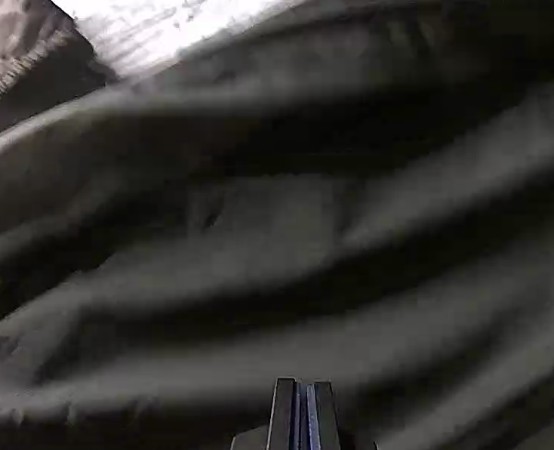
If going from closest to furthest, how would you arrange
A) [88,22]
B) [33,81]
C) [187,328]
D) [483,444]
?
[483,444] < [187,328] < [33,81] < [88,22]

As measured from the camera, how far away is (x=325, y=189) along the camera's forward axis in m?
0.249

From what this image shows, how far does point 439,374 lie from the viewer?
19.0cm

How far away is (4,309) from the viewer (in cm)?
25.2

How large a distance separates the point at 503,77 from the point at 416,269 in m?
0.144

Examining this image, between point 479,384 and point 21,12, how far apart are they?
485mm

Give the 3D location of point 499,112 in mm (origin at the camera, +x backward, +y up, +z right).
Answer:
(-251, 70, 131)

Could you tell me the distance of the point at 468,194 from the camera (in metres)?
0.232

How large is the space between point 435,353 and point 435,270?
41 millimetres

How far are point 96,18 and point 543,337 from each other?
51.1 cm

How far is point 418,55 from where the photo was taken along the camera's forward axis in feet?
0.869

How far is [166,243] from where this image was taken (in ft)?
0.824

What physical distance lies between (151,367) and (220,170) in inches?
4.61

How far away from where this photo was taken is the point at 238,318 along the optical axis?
222mm

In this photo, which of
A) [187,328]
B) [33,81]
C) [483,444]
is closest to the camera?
[483,444]

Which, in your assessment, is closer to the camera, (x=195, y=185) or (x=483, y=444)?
(x=483, y=444)

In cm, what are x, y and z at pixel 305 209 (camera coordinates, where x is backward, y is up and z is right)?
(-24.6, 0.8, 1.5)

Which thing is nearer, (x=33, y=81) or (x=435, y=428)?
(x=435, y=428)

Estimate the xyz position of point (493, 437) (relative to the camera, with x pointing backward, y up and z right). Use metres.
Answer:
(-0.169, -0.089, 0.092)

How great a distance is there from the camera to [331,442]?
0.083 metres

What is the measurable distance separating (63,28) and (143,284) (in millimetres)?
267

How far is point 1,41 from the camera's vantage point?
0.371 metres
